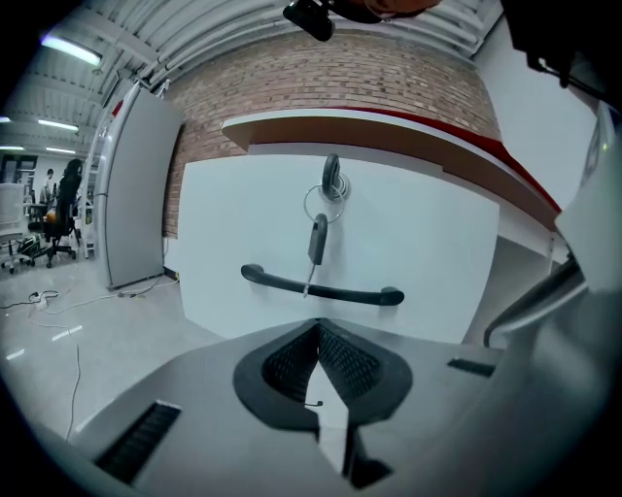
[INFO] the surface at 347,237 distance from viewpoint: 11.1 cm.
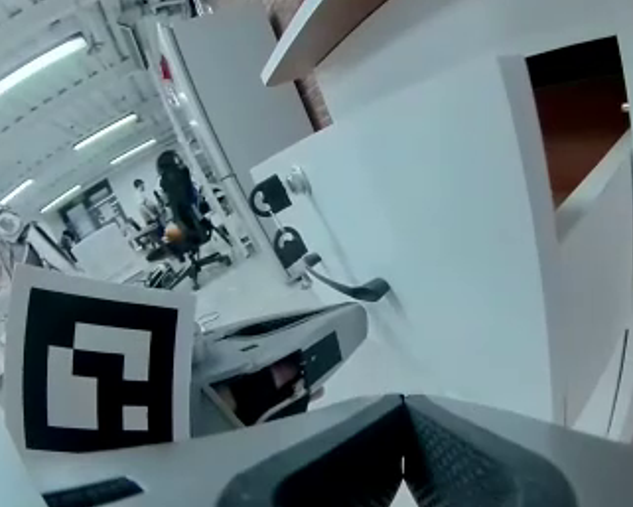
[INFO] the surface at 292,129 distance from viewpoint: 154.7 cm.
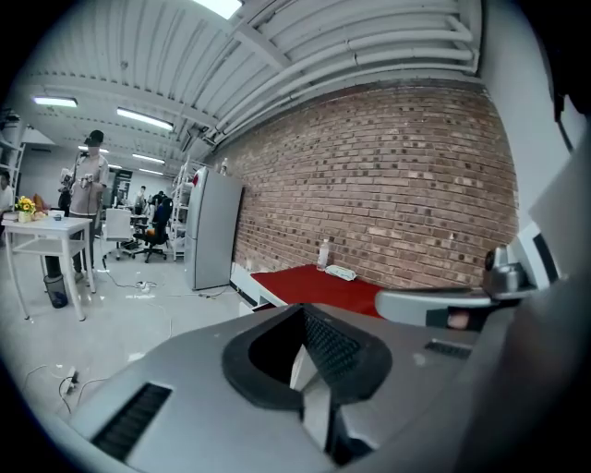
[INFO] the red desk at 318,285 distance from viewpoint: 68.9 cm.
